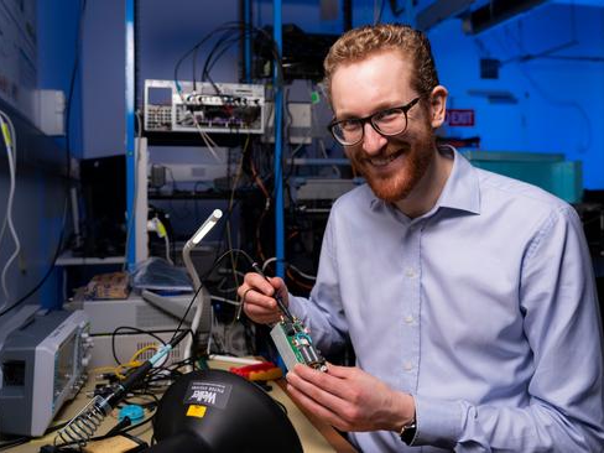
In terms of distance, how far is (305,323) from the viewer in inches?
44.4

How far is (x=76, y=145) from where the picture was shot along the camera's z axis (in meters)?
3.06

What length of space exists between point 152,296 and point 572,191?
8.74ft

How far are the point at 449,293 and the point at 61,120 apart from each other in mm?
2047

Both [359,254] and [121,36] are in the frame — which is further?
[121,36]

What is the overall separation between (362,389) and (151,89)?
67.3 inches

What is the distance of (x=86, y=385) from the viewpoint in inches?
44.7

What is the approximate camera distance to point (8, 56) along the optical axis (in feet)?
5.35

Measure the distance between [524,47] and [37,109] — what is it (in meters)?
4.30

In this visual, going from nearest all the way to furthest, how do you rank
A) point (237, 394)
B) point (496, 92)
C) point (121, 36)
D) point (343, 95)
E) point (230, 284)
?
point (237, 394) < point (343, 95) < point (230, 284) < point (121, 36) < point (496, 92)

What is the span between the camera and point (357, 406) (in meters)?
0.68

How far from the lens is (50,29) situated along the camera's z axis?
2.61 metres

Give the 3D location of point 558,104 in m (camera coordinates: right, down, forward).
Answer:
(2.55, -1.21, 4.59)

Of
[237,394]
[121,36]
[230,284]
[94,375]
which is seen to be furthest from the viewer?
[121,36]

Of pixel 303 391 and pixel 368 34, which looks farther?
pixel 368 34

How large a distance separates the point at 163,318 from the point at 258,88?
1120 mm

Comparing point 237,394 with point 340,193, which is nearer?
point 237,394

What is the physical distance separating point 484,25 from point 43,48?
297cm

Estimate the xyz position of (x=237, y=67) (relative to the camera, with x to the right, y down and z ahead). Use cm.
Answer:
(-50, -122, 352)

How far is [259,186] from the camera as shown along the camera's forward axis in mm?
2112

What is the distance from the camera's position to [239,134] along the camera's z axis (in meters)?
2.05

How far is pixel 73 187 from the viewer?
276cm

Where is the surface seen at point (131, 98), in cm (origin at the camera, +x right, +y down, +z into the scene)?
(-69, -52, 187)
